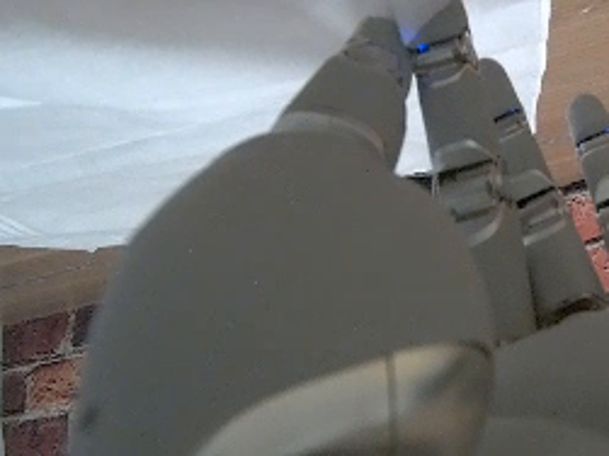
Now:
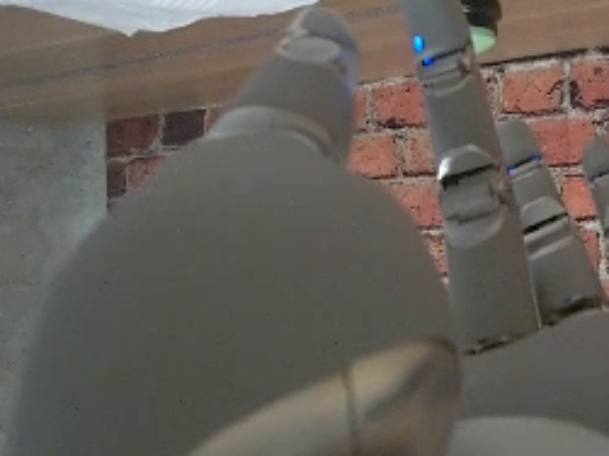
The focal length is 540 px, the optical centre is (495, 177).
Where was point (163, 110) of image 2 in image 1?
[73, 307]
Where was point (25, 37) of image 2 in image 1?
out of view
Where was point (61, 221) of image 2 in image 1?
out of view
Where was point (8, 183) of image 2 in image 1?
out of view
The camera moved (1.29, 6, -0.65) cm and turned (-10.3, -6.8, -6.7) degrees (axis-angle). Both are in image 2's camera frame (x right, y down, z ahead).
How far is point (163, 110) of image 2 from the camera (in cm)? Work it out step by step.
In image 1: (73, 307)
Lens distortion: small, but non-square pixels can throw off triangulation
Depth by eye ≈ 90.3 cm
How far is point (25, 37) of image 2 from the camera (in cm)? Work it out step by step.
In image 1: out of view, so can't triangulate
Depth by eye ≈ 50.8 cm
